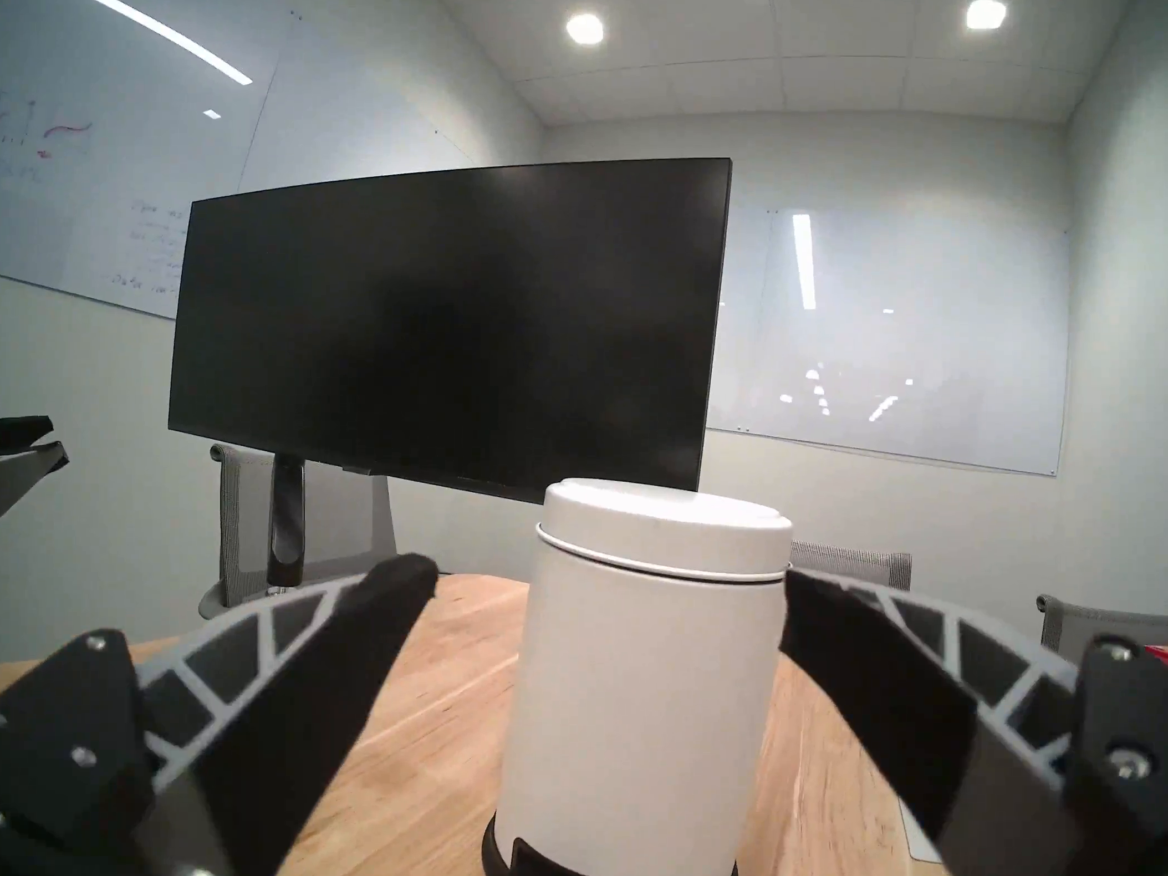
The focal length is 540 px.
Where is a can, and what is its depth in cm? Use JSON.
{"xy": [642, 718], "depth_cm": 27.9}
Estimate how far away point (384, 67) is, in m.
2.198
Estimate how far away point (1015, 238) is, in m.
2.412
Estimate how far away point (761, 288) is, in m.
2.836
